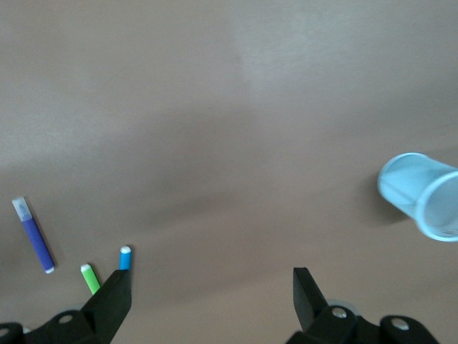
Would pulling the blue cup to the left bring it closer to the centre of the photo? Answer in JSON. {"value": "yes"}
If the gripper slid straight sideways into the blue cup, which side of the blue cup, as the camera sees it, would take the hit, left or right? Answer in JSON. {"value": "left"}
